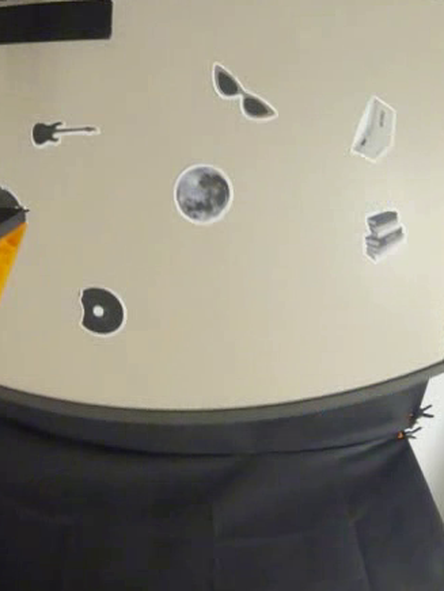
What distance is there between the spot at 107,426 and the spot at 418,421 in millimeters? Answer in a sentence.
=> It's about 919 millimetres.
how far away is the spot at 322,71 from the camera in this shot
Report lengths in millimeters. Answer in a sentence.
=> It's roughly 291 millimetres from the lens.
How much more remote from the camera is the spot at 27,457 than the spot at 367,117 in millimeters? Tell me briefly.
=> About 564 millimetres further away.
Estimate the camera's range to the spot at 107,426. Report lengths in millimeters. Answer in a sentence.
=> I'd estimate 967 millimetres.
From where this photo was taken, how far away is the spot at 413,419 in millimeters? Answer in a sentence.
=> The camera is 1094 millimetres from the spot at 413,419.
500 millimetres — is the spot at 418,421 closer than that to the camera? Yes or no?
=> no
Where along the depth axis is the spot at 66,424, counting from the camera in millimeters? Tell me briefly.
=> Roughly 948 millimetres from the viewpoint.
